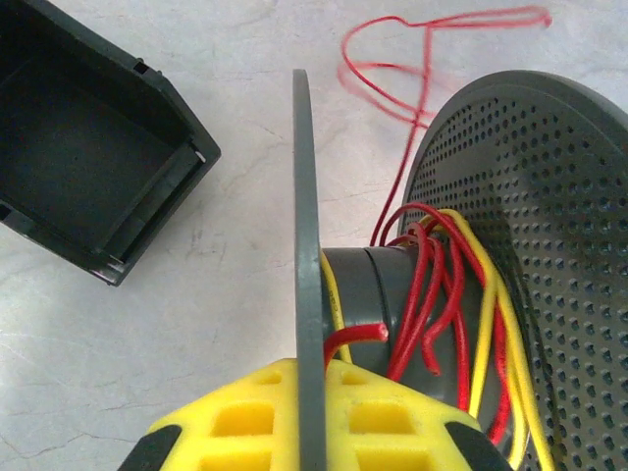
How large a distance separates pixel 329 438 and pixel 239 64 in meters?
0.339

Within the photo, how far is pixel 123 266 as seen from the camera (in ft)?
0.815

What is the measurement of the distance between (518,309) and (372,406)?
0.061m

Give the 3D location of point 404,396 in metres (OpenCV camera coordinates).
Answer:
(0.018, 0.030, 0.072)

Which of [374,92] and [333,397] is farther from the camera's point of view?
[374,92]

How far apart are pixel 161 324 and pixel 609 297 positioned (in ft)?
0.862

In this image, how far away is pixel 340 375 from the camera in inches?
3.22

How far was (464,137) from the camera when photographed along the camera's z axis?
0.137 m

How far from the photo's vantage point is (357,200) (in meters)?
0.330

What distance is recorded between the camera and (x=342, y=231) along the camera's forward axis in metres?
0.320

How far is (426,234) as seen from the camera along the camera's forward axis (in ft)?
0.466

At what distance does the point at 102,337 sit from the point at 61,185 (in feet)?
0.376

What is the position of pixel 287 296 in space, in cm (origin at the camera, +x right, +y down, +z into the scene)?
(-1.6, 4.6, 29.8)

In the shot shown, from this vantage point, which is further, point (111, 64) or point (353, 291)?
point (111, 64)

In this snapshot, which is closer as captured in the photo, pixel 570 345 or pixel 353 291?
pixel 570 345

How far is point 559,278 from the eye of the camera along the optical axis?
0.092m

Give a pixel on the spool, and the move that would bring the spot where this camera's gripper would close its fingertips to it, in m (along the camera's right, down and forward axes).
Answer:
(549, 196), offset (0.059, -0.045, 0.003)

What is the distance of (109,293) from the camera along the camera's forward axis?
0.273 meters
